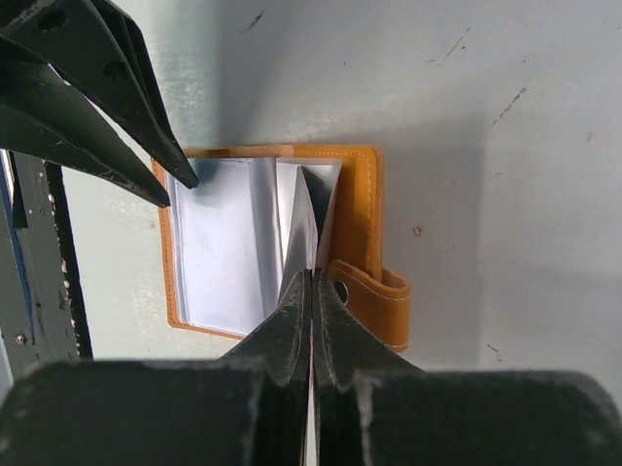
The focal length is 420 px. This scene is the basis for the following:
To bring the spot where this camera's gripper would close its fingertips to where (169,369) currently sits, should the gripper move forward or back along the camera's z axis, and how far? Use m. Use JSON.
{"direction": "back", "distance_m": 0.116}

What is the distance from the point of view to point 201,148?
0.22 metres

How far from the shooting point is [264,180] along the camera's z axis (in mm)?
193

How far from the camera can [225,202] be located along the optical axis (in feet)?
0.68

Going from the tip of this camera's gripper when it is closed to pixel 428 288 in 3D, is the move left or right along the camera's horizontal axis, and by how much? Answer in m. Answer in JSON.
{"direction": "right", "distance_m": 0.049}

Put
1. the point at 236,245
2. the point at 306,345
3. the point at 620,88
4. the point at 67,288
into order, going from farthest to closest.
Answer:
the point at 67,288 → the point at 236,245 → the point at 620,88 → the point at 306,345

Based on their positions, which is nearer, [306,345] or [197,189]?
[306,345]

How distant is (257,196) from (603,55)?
14.0 cm

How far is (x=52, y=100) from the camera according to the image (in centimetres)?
15.4

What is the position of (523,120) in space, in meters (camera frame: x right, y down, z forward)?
(0.074, -0.039, 0.143)

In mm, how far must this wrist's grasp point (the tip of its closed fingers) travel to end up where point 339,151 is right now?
53

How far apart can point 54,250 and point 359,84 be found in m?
0.27

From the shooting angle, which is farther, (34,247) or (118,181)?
(34,247)

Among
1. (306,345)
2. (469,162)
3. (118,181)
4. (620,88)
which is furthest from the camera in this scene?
(118,181)

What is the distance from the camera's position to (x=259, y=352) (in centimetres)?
8.0

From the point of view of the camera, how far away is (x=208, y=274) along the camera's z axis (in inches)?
8.87

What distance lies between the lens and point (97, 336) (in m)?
0.32

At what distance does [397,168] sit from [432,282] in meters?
0.05

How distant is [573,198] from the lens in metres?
0.14

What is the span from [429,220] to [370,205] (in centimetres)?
2.9

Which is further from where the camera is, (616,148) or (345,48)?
(345,48)

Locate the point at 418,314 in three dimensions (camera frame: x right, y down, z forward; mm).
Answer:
(47, 35, 182)

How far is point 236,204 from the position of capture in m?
0.20

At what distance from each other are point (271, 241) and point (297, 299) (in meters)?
0.09

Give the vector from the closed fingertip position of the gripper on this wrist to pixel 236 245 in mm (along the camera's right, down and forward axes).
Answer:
(-38, -11, 61)

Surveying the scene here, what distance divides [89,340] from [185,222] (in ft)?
0.58

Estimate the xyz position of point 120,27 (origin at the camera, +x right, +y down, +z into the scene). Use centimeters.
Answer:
(-7.6, -8.2, 16.6)
